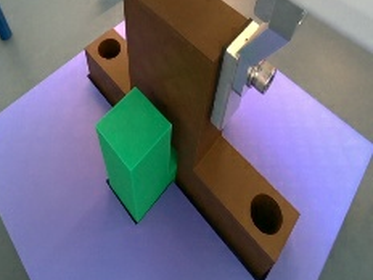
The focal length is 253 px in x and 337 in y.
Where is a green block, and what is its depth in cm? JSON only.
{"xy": [135, 150], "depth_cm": 13.1}
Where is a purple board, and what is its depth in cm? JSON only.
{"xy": [42, 185], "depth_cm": 17.8}
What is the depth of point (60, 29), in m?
0.338
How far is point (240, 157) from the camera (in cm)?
17.5
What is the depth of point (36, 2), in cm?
36.5
